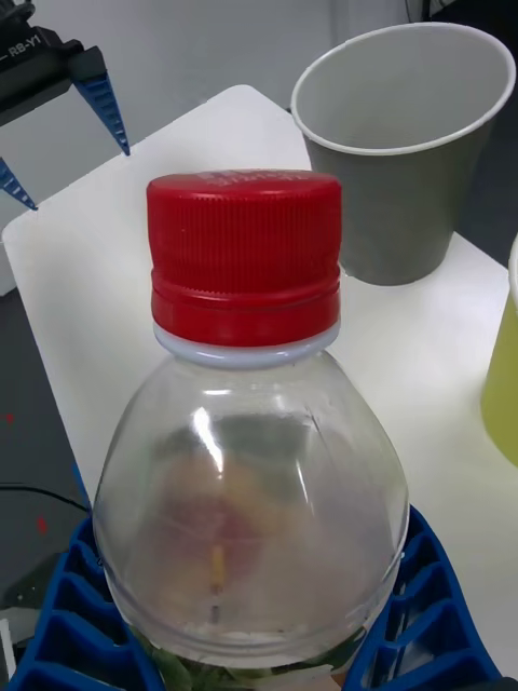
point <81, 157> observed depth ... 1.7 m
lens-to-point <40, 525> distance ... 1.3 m
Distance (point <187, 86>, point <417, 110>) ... 1.5 m
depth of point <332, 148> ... 0.4 m
